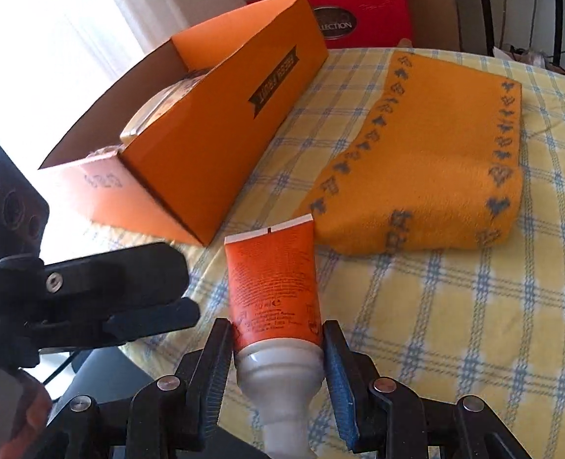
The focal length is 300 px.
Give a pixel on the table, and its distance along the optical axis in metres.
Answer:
(528,315), 0.114 metres

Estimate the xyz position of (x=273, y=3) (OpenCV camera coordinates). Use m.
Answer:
(-0.009, -0.276, 0.293)

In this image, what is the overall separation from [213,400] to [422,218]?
12.2cm

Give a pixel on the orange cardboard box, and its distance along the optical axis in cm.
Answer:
(204, 129), 19.0 cm

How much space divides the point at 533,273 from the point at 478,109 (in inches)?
5.52

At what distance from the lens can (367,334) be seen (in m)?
0.14

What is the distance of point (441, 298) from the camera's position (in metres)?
0.14

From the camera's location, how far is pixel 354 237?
6.31 inches

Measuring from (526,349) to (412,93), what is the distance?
21.1 cm

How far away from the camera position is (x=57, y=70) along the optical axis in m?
0.34

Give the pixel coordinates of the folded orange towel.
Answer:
(425, 168)

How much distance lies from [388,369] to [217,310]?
10.6 cm

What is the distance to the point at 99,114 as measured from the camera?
346 millimetres

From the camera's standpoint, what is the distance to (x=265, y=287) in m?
0.12

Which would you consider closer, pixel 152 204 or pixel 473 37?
pixel 152 204

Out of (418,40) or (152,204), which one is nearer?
(152,204)

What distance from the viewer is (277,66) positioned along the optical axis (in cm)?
24.6

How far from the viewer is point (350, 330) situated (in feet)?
0.48

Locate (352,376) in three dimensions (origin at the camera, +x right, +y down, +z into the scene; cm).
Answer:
(2.2, 4.4, 8.3)

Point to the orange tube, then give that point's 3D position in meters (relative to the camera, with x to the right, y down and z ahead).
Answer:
(274,288), at (-0.003, 0.024, 0.121)

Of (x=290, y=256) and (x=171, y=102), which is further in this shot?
(x=171, y=102)
